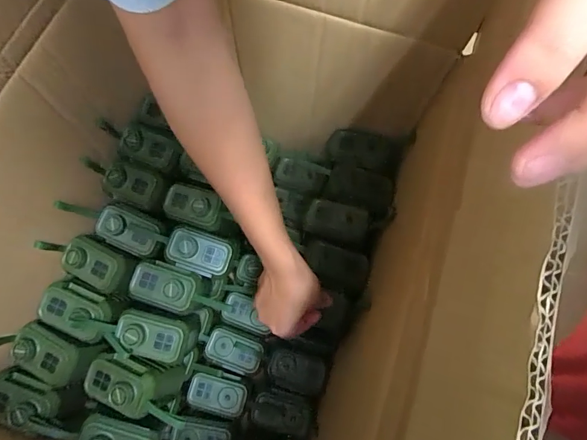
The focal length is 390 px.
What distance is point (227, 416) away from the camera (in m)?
0.518

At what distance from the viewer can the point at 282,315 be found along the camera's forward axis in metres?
0.404

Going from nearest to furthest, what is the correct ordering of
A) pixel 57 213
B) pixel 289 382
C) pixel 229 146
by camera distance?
1. pixel 229 146
2. pixel 57 213
3. pixel 289 382

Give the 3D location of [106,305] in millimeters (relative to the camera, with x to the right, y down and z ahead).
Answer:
(-234, 107, 475)

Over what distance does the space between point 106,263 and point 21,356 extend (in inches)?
5.47

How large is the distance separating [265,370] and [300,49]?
0.425 m

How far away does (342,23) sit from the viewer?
0.402 meters

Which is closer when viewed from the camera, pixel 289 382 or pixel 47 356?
pixel 47 356

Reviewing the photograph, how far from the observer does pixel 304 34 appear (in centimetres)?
42.8

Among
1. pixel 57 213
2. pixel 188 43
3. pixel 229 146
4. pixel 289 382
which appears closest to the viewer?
pixel 188 43

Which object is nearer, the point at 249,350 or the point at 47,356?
the point at 47,356

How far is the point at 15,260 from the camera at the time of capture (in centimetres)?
43.7

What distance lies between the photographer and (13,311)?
45.2cm

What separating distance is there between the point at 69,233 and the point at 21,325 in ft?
0.407

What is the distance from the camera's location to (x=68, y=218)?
0.497 meters

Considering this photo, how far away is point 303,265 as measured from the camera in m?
0.379

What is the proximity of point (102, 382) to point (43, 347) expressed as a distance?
83 millimetres

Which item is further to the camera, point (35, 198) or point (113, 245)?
point (113, 245)

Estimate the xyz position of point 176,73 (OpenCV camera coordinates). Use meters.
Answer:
(-0.078, -0.097, 0.259)

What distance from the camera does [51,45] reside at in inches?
15.57

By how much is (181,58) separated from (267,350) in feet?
1.381

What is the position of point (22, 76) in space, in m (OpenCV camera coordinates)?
(-0.264, -0.139, 0.376)

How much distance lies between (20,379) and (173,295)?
0.196m
